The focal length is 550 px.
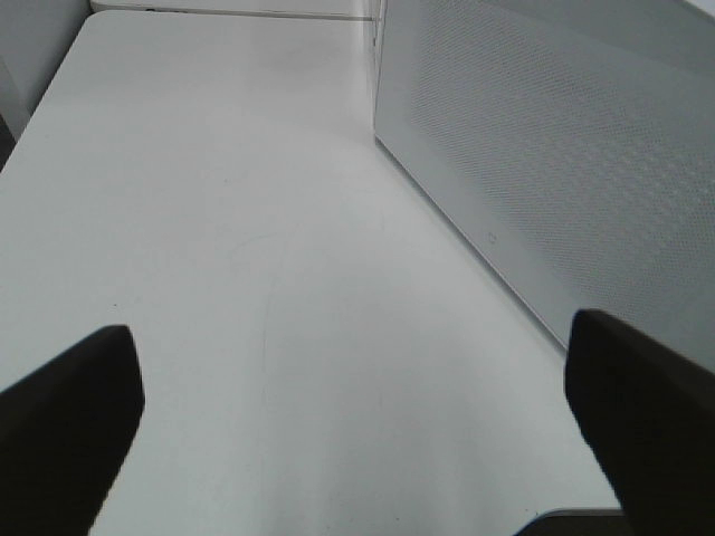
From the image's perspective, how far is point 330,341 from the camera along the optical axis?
15.78 inches

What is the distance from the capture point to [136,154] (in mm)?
514

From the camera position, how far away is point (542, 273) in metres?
0.393

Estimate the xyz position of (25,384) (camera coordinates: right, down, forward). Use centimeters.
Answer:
(-5.3, 2.3, 8.9)

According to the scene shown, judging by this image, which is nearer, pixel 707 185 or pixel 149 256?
pixel 707 185

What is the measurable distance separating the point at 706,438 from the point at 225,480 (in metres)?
0.308

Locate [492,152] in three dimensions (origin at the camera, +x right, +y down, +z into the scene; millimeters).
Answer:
(97, -65, 391)

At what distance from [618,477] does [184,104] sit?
54.4 cm

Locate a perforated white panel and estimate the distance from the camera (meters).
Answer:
(559, 144), 0.335 meters

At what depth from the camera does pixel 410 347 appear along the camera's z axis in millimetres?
400

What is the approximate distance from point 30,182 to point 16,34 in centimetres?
15.5

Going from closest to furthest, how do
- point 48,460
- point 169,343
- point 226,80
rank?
point 48,460
point 169,343
point 226,80

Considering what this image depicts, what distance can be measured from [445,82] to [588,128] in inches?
5.04

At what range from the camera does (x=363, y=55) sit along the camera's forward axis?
0.639 metres

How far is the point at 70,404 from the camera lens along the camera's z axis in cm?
9.2

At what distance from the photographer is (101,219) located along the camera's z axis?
1.514 ft

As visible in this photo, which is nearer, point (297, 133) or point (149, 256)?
point (149, 256)

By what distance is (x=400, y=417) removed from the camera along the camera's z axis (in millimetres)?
367
